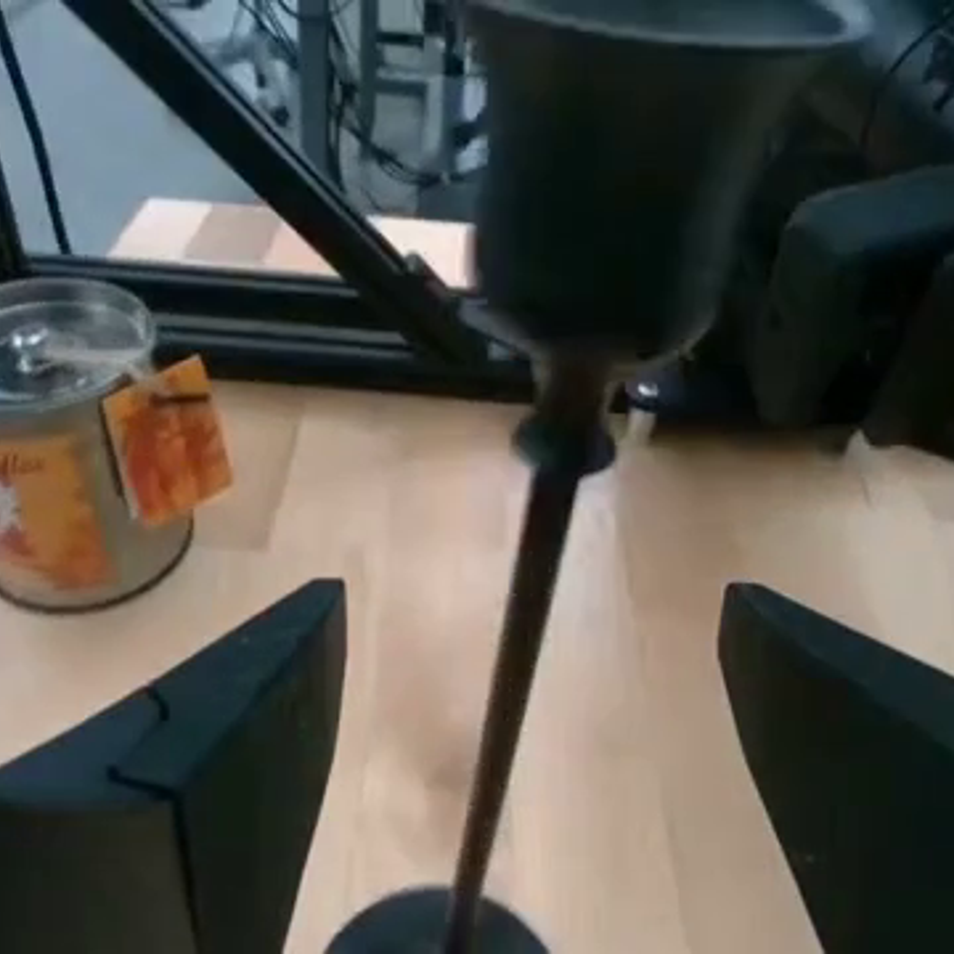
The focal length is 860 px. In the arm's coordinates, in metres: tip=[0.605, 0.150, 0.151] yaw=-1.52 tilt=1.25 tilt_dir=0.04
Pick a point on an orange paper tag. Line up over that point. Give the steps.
Orange paper tag: pixel (162, 420)
Spot straight below the gripper: (546, 620)
Offset right in the image ≈ -0.103 m
Offset up in the image ≈ 0.147 m
Image right, in the arm's axes = (cos(yaw), sin(yaw)) = (cos(-1.52), sin(-1.52)) = (0.051, -0.999)
Image up, in the arm's axes = (-sin(yaw), cos(yaw)) = (0.999, 0.051)
Move = offset right * image right + offset up * image up = -0.103 * (0.051, -0.999) + 0.147 * (0.999, 0.051) = (0.142, 0.110) m
New position = tip + move = (0.605, 0.150) + (0.142, 0.110) = (0.747, 0.260) m
Distance to move = sqrt(0.142^2 + 0.110^2) = 0.180 m
Lined up before moving (within 0.02 m)? 0.180 >= 0.02, so no
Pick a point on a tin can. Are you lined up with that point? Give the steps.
Tin can: pixel (33, 345)
Spot straight below the gripper: (546, 620)
Offset right in the image ≈ -0.144 m
Offset up in the image ≈ 0.160 m
Image right, in the arm's axes = (cos(yaw), sin(yaw)) = (cos(-1.52), sin(-1.52)) = (0.051, -0.999)
Image up, in the arm's axes = (-sin(yaw), cos(yaw)) = (0.999, 0.051)
Move = offset right * image right + offset up * image up = -0.144 * (0.051, -0.999) + 0.160 * (0.999, 0.051) = (0.152, 0.152) m
New position = tip + move = (0.605, 0.150) + (0.152, 0.152) = (0.757, 0.302) m
Distance to move = sqrt(0.152^2 + 0.152^2) = 0.215 m
Lined up (within 0.02 m)? 0.215 >= 0.02, so no
